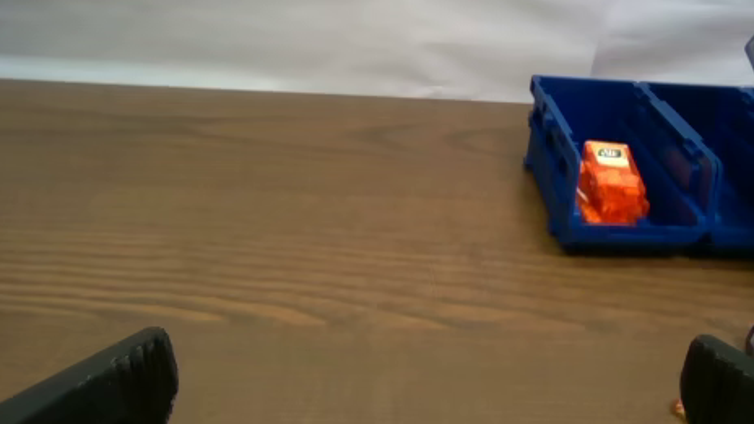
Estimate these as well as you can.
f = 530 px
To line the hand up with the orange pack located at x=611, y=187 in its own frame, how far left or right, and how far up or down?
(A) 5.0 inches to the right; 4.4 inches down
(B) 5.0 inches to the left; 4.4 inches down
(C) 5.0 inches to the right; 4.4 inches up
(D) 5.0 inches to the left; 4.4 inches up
A
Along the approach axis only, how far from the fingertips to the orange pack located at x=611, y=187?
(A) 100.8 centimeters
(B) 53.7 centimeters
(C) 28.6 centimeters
C
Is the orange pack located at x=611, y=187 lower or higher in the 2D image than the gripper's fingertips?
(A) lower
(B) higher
B
